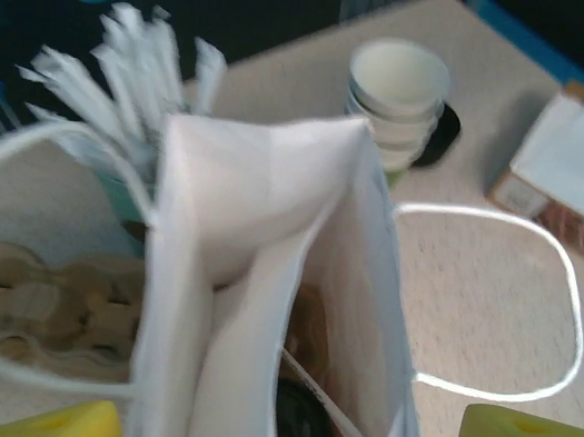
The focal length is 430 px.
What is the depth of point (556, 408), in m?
0.433
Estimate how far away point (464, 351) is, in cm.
45.5
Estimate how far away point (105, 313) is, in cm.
39.3
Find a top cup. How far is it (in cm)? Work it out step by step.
Position in the image: (399, 80)
Edges: (350, 78), (449, 78)
Size in pixels = 449 - 350 = 99 px
Physical size ≈ 9.1 cm
Depth = focal length · physical size / size in pixels = 430 · 9.1 / 99 = 39.5 cm
